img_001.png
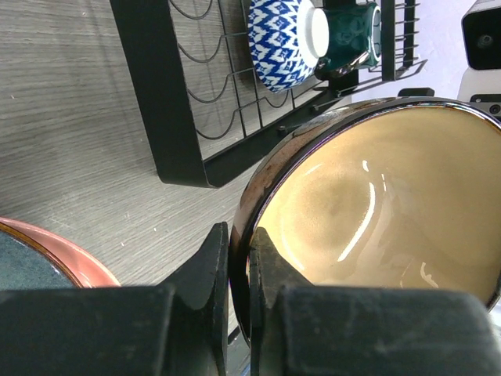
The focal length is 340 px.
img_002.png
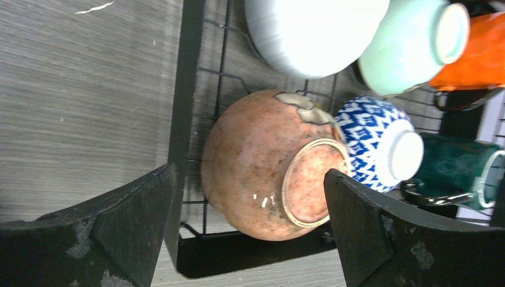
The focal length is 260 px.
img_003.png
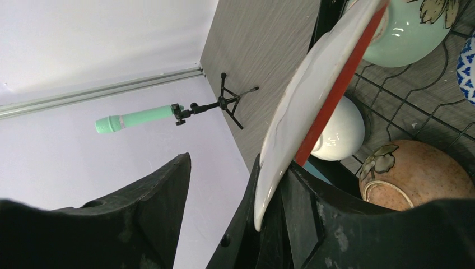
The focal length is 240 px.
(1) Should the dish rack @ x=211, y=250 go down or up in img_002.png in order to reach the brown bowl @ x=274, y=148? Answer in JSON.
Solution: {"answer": "up"}
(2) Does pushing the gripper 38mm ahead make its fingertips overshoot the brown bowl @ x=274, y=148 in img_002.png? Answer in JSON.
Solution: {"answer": true}
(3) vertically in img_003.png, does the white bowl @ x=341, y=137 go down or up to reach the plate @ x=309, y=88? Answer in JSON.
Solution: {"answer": "up"}
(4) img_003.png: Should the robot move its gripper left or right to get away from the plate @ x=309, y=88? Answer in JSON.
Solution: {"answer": "left"}
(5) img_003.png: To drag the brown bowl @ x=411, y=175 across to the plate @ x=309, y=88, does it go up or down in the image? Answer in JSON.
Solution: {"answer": "up"}
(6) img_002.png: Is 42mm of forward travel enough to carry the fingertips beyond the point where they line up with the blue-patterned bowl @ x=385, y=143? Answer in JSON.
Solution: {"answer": false}
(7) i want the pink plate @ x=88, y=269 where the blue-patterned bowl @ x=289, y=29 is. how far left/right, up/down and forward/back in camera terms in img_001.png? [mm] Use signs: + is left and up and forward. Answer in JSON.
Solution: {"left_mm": -131, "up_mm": 205, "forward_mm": 154}
